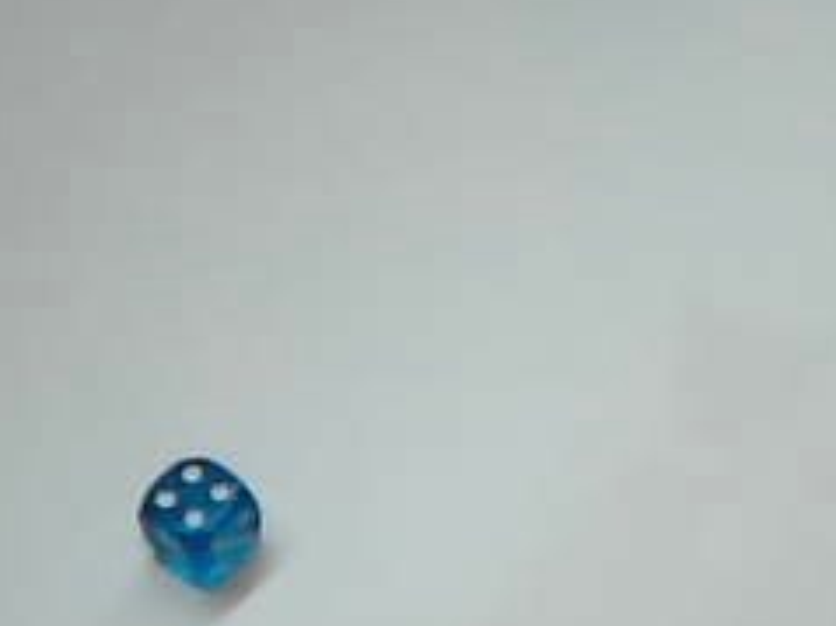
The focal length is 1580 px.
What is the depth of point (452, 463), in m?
0.217
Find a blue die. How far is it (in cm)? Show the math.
Position in the image: (201, 512)
Endpoints: (157, 479), (243, 565)
Span in pixels = √((243 − 157)² + (565 − 479)²) = 122 px
Real span ≈ 1.5 cm
Depth = focal length × real span / span in pixels = 1580 × 1.5 / 122 = 19.4 cm
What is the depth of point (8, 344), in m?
0.229
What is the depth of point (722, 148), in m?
0.249
